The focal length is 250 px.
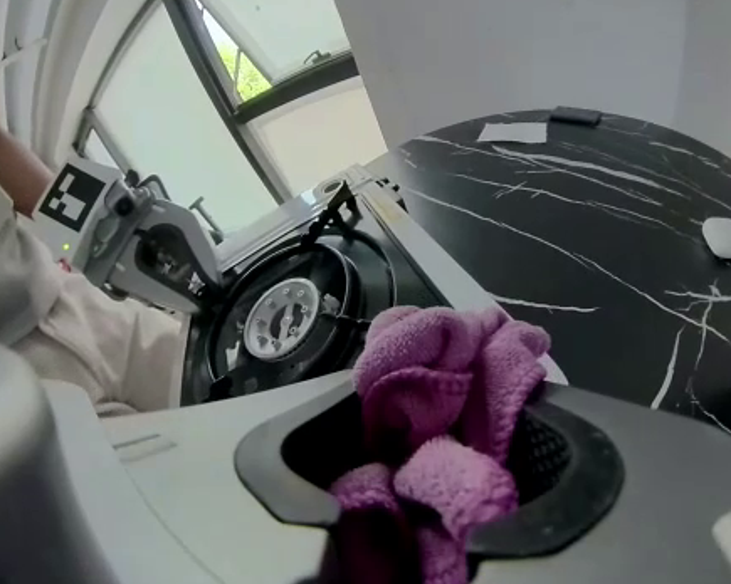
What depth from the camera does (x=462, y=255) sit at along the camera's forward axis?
25.8 centimetres

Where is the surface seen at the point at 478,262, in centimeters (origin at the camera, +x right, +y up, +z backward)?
(11.6, 2.9, -24.4)

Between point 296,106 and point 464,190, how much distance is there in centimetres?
121.1

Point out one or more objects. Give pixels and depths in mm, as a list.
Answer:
- burner (286, 312): 207 mm
- cloth (441, 388): 77 mm

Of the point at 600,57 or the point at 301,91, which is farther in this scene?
the point at 301,91

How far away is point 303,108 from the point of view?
1.09m

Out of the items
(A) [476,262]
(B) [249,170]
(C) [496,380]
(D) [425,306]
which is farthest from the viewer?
(B) [249,170]

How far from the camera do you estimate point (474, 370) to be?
83 millimetres

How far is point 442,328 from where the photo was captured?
0.08 meters

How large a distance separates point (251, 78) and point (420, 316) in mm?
1761

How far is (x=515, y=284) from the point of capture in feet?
0.69

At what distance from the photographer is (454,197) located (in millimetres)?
321

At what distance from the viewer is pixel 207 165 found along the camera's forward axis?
1560mm

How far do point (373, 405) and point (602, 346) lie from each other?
0.615 feet

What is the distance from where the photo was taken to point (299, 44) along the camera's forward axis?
0.99m

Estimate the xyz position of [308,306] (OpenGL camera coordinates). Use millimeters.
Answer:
(-43, -11, -195)

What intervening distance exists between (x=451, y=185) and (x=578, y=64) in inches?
23.67

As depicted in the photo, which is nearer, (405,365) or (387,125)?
(405,365)
